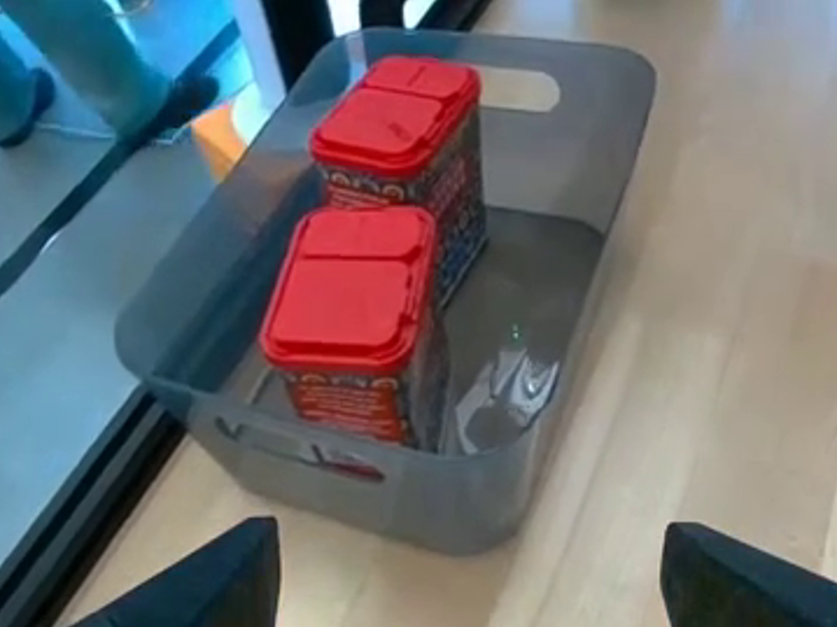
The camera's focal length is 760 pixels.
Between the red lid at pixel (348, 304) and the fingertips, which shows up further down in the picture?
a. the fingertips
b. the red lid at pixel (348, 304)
a
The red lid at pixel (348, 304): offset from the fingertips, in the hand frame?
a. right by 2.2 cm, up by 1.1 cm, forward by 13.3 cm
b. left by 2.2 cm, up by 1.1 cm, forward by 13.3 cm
b
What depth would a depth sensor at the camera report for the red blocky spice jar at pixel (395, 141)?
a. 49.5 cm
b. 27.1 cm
b
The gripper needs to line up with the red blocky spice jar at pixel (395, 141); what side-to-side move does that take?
Left by 0.7 cm
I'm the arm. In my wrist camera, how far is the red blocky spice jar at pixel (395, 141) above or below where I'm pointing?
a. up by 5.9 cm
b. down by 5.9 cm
a
